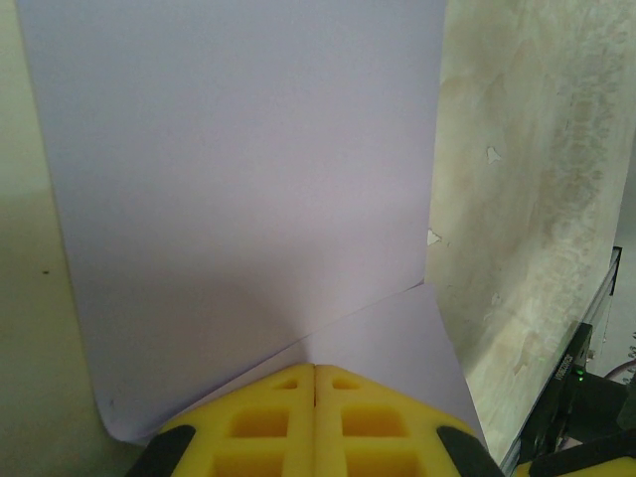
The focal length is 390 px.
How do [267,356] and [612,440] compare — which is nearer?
[267,356]

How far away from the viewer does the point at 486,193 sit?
6.22 inches

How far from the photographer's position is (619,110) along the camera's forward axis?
0.351 m

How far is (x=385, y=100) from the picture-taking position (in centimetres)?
9.8

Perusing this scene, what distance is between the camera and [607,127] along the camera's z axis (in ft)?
1.056

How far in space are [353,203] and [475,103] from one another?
0.238 feet

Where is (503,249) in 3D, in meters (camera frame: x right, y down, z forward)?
(0.091, 0.004, 0.185)

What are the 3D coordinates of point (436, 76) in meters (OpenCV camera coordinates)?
(0.037, -0.049, 0.114)

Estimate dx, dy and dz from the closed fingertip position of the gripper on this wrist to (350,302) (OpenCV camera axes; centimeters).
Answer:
(0.9, -1.8, 0.9)

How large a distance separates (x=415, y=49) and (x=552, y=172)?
0.164 metres

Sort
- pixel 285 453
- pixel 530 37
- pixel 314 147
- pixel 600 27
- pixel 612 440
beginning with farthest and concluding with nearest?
pixel 600 27 > pixel 530 37 > pixel 612 440 > pixel 314 147 > pixel 285 453

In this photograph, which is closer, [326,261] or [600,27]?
[326,261]

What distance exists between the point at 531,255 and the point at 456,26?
0.153m

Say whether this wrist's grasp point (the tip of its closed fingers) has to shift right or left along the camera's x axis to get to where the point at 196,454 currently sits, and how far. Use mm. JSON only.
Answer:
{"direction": "left", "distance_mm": 18}

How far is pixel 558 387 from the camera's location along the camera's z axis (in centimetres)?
34.1

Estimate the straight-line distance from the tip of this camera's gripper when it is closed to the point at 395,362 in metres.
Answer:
0.036

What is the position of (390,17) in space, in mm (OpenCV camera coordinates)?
(19, -54, 94)

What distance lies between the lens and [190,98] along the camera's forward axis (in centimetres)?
6.2

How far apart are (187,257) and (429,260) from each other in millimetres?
90

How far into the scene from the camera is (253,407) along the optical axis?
72mm

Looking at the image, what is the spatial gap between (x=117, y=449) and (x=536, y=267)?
0.797 ft

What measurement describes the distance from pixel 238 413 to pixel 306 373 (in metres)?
0.019

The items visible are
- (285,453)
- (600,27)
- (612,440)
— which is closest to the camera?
(285,453)

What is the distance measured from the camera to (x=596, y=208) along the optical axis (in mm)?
356

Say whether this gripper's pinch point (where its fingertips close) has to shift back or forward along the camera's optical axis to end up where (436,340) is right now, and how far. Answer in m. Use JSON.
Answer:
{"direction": "forward", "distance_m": 0.042}

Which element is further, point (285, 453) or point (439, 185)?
point (439, 185)

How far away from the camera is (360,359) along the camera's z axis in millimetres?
108
